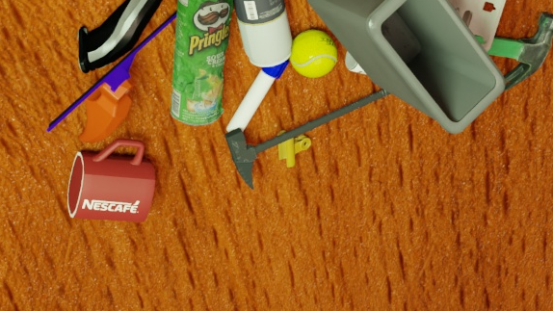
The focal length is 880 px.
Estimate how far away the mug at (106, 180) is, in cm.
118.8
